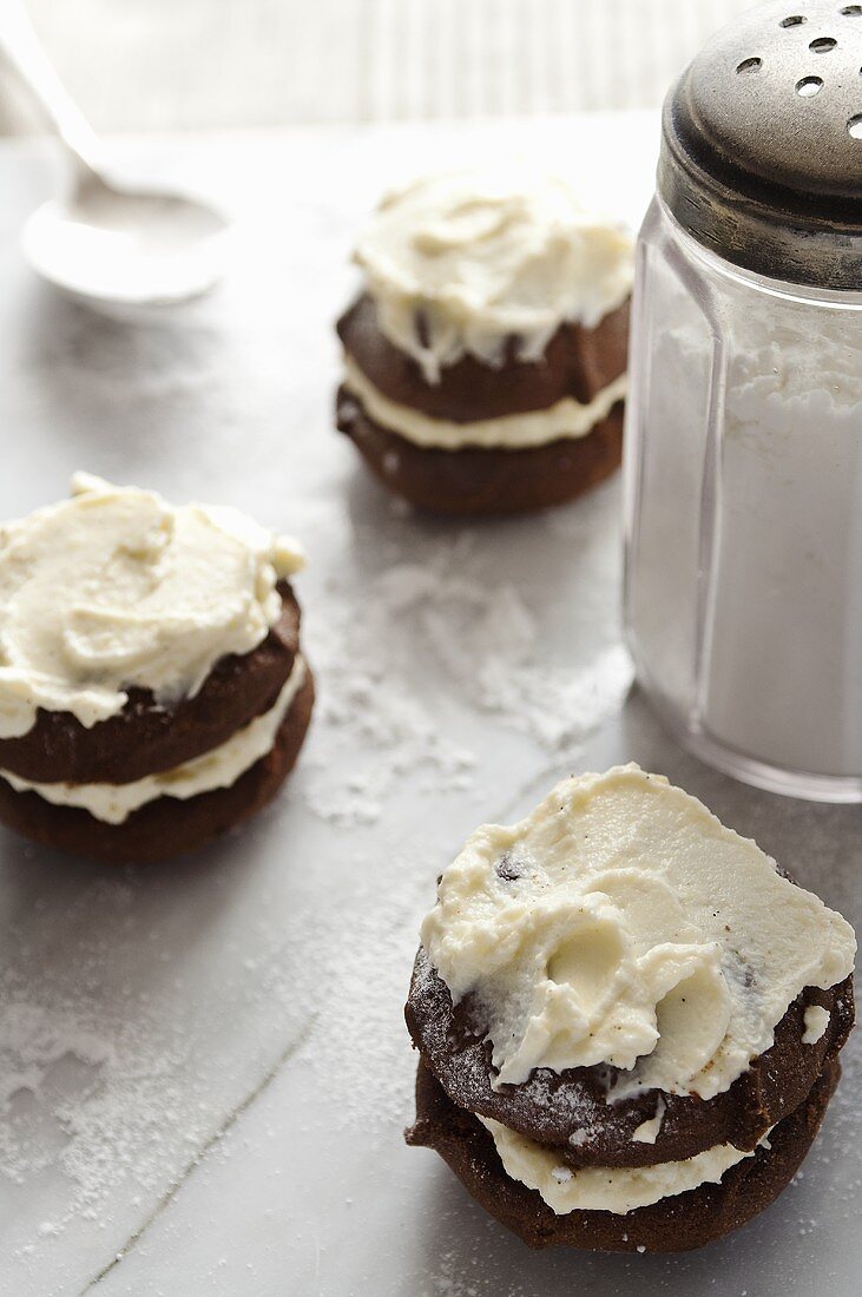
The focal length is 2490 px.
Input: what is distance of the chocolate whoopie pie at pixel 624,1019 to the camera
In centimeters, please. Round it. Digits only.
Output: 28
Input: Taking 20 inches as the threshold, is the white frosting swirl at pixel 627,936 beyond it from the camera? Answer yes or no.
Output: No.
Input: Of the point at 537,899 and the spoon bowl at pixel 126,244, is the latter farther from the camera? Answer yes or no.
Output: Yes.
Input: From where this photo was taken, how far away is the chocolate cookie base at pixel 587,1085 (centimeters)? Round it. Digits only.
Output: 28
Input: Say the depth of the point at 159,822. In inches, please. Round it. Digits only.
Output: 14
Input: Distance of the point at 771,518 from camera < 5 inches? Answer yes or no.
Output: No.
